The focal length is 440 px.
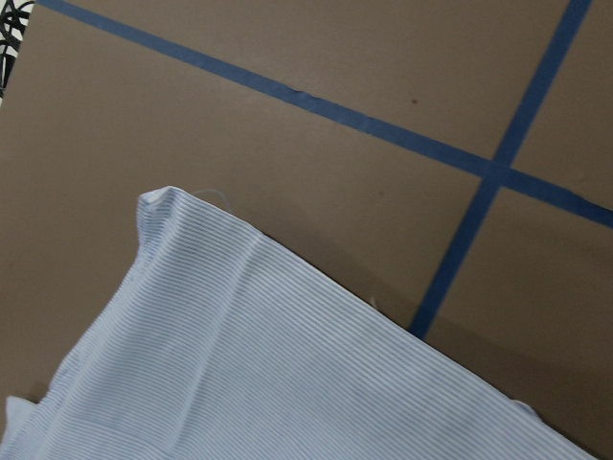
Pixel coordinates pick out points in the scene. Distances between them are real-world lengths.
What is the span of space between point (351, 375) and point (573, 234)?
13.5cm

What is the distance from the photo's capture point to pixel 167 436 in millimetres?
304

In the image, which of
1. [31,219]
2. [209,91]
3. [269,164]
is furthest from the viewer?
[31,219]

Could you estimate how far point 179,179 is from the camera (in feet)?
1.03

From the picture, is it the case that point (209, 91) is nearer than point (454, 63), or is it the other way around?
point (454, 63)

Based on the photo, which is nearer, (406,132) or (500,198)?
(500,198)

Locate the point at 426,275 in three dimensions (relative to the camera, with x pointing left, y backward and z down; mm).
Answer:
(-66, -245, 26)

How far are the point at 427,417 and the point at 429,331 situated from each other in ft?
0.14

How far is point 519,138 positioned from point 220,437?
0.25 m

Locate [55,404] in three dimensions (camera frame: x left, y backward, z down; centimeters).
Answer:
(19.7, -34.5, 13.8)

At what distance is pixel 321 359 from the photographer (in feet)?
0.84

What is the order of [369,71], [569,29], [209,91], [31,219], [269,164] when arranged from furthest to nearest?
1. [31,219]
2. [209,91]
3. [269,164]
4. [369,71]
5. [569,29]

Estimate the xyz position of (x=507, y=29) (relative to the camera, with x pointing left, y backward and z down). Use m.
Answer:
(-0.106, -0.235, -0.106)

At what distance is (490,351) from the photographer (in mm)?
231

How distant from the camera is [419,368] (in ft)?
0.77

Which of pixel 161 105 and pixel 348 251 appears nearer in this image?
pixel 348 251

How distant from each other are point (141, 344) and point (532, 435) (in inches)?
9.87

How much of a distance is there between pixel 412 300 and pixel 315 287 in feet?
0.18

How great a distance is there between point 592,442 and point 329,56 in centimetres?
25.0

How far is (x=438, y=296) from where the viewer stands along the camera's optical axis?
0.24m

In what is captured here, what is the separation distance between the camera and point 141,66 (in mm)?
331

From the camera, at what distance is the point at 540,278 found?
0.22 meters

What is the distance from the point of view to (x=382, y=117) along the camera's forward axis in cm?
25.9
